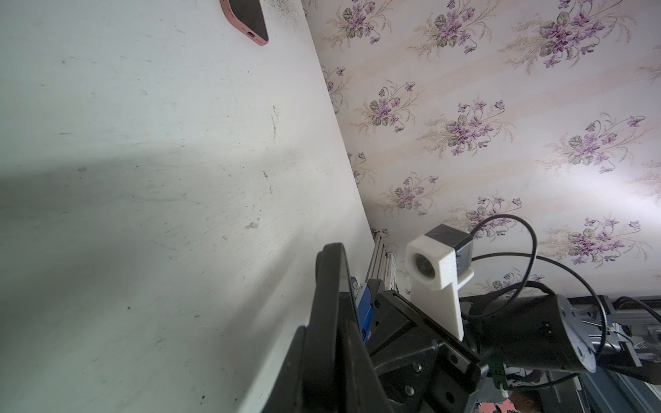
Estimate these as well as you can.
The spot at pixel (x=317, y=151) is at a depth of 42.1 cm.
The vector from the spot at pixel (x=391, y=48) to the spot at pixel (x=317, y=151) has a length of 35.9 cm.
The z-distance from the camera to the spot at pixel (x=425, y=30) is 54.3 cm.
